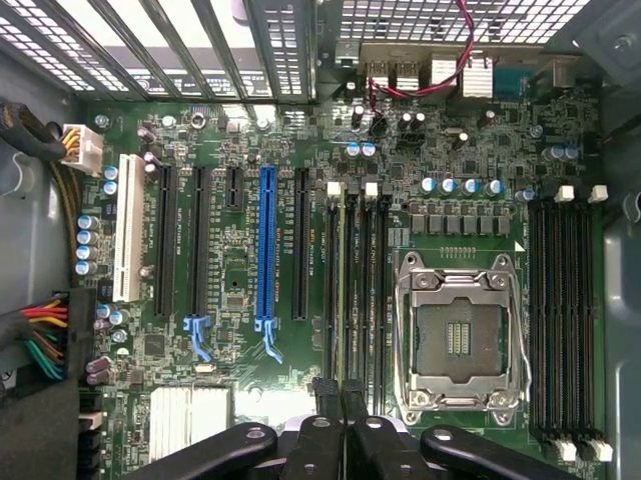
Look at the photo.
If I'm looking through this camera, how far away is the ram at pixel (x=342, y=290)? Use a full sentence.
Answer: The distance from the camera to the ram at pixel (x=342, y=290) is 235 millimeters.
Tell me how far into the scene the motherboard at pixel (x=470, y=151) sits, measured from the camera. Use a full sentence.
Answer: Looking through the camera, the motherboard at pixel (x=470, y=151) is about 246 millimeters away.
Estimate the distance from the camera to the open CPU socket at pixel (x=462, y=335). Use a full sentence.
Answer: Relative to the camera, the open CPU socket at pixel (x=462, y=335) sits at a depth of 237 millimeters.
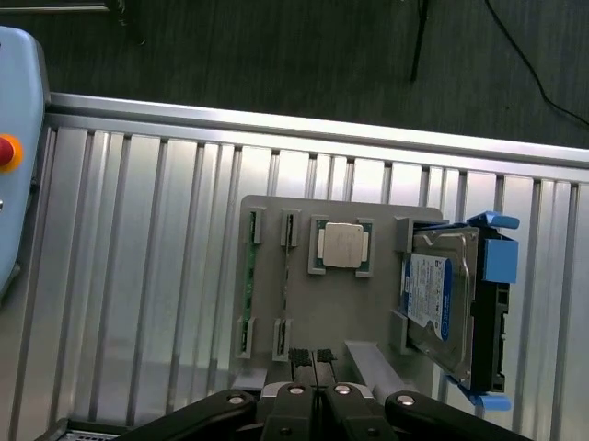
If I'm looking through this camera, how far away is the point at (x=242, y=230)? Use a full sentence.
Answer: The distance from the camera to the point at (x=242, y=230) is 371 millimeters.
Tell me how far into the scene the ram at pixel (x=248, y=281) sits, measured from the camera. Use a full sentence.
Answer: Looking through the camera, the ram at pixel (x=248, y=281) is about 352 millimeters away.
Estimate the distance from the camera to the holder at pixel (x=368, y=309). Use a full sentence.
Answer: Relative to the camera, the holder at pixel (x=368, y=309) sits at a depth of 367 millimeters.
